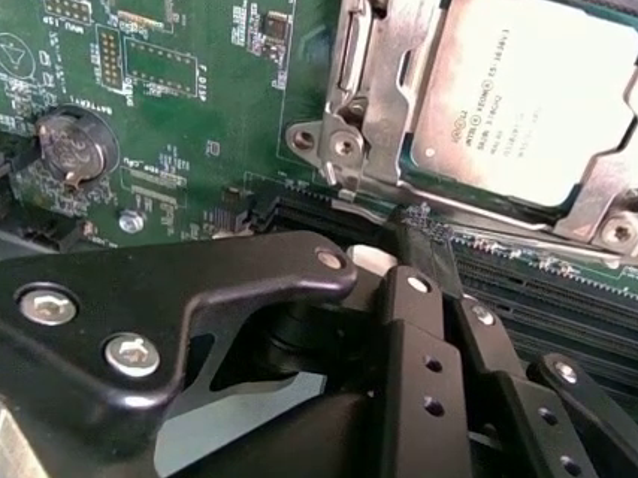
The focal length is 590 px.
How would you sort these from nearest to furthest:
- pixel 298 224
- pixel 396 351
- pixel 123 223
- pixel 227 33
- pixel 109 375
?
1. pixel 109 375
2. pixel 396 351
3. pixel 227 33
4. pixel 298 224
5. pixel 123 223

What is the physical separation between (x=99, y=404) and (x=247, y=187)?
0.362 feet

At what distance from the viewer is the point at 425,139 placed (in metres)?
0.14

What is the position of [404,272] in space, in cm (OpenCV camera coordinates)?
(1.8, 0.7, 12.1)

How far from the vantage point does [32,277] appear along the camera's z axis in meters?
0.08

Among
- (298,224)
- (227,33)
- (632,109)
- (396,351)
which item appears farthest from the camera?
(298,224)

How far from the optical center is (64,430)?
2.73 inches

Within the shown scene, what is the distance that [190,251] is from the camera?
9.9 centimetres

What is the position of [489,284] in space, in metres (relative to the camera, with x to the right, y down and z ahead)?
(0.049, 0.013, 0.166)

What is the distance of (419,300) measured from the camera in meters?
0.11

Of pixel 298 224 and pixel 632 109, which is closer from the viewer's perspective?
pixel 632 109

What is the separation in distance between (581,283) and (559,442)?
80mm

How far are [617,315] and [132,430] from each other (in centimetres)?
13.2

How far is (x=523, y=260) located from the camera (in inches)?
6.13

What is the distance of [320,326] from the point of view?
112mm

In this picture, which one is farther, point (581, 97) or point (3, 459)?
point (581, 97)

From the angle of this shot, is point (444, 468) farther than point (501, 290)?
No

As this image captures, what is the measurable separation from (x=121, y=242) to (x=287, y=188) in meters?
0.07

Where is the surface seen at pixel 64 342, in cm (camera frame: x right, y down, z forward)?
(-3.0, 1.2, 7.1)

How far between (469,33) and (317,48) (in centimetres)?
3.8

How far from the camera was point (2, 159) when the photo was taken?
0.18m

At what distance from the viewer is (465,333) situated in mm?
116

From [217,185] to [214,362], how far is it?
83mm
